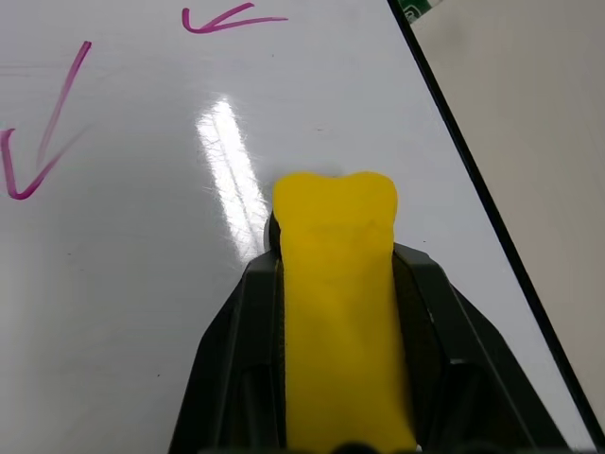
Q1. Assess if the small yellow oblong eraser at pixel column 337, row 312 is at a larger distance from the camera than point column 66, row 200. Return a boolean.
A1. false

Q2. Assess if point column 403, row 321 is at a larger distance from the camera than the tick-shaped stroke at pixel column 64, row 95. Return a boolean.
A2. false

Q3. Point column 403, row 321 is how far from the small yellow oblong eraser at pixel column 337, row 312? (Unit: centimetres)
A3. approx. 1.4 cm

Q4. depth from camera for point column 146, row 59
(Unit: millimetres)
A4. approx. 120 mm

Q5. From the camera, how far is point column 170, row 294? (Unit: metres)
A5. approx. 0.103 m

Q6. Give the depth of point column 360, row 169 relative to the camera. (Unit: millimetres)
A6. approx. 124 mm

